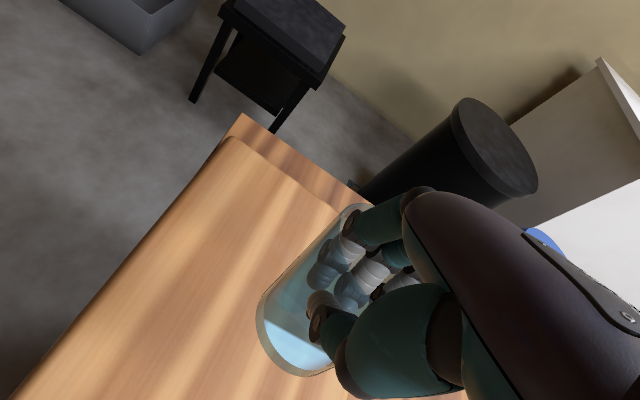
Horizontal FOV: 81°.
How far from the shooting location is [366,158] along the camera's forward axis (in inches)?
87.28

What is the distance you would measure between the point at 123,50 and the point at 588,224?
2.07m

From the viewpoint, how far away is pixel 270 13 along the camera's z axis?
135.8 centimetres

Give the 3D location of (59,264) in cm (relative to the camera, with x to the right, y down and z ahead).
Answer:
(-76.1, 18.8, 109.7)

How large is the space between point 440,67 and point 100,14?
1.76 metres

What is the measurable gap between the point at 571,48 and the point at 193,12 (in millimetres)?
1992

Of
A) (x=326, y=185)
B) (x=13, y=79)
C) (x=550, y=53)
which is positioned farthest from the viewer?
(x=550, y=53)

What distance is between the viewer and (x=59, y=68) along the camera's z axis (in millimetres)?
1402

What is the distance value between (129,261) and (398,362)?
0.30 meters

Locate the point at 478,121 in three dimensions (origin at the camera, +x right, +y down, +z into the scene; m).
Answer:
(0.647, -0.321, 1.533)

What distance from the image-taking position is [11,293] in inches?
39.51

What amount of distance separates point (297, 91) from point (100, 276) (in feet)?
3.12

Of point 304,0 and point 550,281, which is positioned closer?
point 550,281

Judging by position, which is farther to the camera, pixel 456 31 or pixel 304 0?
pixel 456 31

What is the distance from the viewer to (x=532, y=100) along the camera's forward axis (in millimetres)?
2234

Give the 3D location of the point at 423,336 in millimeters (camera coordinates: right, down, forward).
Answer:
(25, 34, 92)

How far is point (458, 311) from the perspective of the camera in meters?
0.09

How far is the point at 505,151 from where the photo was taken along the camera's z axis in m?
1.54

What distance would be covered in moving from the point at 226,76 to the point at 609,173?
157.5cm

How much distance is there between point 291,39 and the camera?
1366 millimetres

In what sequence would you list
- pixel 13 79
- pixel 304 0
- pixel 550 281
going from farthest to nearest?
pixel 304 0 → pixel 13 79 → pixel 550 281

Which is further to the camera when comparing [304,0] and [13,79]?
[304,0]

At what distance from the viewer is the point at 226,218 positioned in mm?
407
